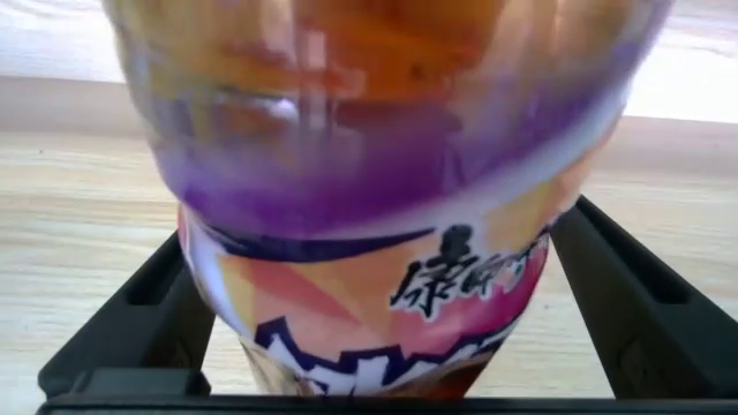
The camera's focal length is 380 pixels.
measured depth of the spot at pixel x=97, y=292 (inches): 8.2
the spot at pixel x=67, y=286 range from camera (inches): 8.3
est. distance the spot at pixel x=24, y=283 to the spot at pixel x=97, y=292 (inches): 1.7
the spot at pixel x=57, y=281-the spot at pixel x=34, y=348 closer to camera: spot at pixel x=34, y=348
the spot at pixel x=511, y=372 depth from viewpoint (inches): 7.4
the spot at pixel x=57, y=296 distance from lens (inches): 8.1
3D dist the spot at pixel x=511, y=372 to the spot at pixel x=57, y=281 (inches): 9.9
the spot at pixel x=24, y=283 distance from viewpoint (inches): 8.3
